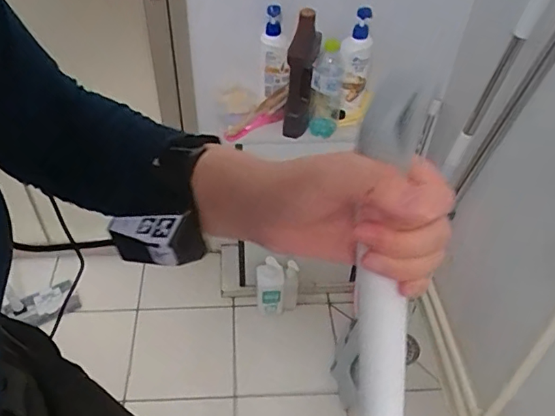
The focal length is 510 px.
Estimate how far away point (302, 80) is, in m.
1.24
